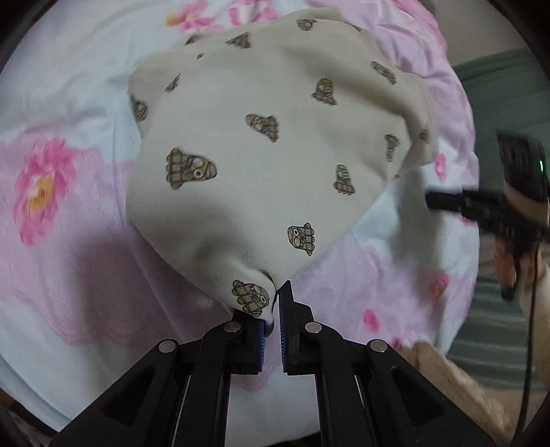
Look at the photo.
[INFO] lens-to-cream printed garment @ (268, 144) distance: 9.5cm
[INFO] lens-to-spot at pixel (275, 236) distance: 9.5cm
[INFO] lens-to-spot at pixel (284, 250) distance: 9.9cm
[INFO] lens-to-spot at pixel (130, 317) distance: 10.2cm
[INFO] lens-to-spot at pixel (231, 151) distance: 8.5cm
